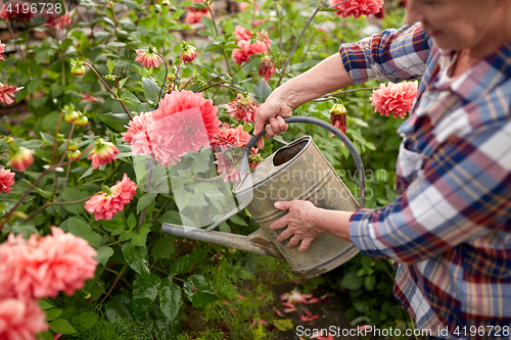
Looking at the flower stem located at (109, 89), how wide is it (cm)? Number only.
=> 0.6
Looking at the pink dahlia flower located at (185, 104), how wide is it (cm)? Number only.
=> 16.2
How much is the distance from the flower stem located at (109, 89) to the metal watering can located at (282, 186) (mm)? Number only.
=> 547
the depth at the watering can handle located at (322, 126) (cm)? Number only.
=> 125.9
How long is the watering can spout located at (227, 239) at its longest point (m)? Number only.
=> 0.329
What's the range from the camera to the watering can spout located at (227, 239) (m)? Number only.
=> 1.319
